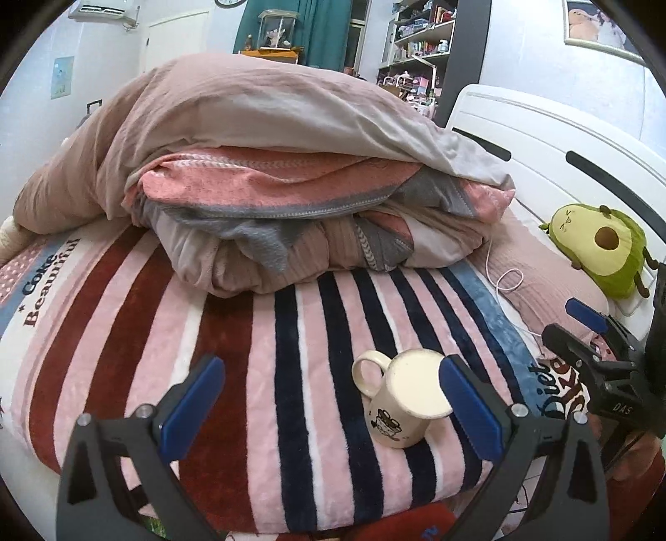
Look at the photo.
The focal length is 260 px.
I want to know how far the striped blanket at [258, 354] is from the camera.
The range from the camera to the striped blanket at [258, 354] is 30 centimeters.
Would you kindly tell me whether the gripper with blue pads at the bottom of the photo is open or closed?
The gripper is open.
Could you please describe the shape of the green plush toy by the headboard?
Like a halved avocado
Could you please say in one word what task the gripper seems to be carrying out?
Grasping
